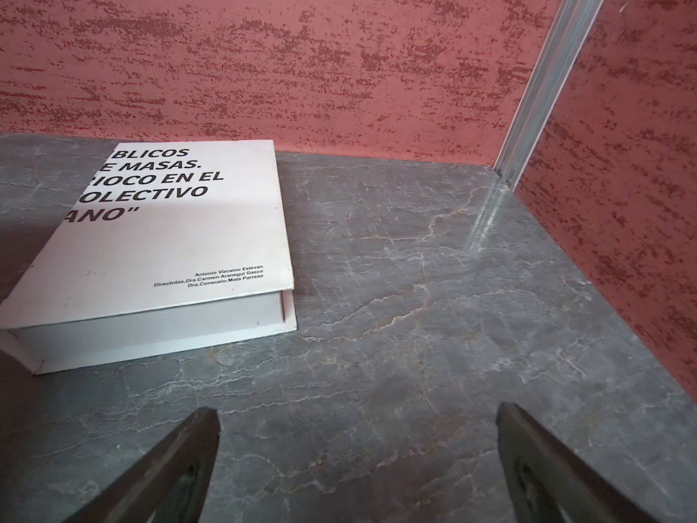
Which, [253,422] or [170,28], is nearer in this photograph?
[253,422]

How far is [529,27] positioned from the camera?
1.257 feet

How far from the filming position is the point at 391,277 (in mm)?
264

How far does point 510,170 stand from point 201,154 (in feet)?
1.506

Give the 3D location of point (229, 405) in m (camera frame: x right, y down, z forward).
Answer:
(-0.070, 0.079, 0.176)

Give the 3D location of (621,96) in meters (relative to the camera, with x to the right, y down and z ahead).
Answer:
(0.308, -0.174, 0.321)

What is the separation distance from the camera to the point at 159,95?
405mm

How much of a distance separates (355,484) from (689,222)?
353 mm

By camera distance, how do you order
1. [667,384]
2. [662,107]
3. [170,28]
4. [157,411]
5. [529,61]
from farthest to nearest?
[529,61]
[170,28]
[662,107]
[667,384]
[157,411]

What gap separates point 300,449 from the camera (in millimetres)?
163

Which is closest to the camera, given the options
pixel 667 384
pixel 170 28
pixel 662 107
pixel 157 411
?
pixel 157 411

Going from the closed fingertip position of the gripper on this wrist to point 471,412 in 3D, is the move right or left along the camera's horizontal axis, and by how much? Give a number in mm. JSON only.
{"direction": "right", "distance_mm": 76}

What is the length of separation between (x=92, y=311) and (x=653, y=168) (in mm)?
480

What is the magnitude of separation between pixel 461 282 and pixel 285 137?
0.338 meters

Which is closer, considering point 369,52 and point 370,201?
point 370,201

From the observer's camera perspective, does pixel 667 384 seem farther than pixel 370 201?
No

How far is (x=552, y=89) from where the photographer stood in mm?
405

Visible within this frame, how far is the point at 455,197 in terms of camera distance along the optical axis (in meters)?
0.379

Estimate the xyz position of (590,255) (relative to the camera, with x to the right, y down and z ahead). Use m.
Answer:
(0.302, -0.007, 0.360)

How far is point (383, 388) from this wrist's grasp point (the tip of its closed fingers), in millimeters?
102

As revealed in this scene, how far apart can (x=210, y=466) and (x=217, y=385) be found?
3.85 inches

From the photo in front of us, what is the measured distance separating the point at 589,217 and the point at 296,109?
41.5cm

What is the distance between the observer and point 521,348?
0.223 metres

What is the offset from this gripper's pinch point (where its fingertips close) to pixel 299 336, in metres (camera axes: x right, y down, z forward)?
(-0.037, 0.001, 0.117)

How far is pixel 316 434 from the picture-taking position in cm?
16.9

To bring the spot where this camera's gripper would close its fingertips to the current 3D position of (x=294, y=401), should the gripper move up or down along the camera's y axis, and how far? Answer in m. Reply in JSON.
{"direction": "down", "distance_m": 0.031}

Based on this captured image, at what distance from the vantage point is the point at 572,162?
385 mm
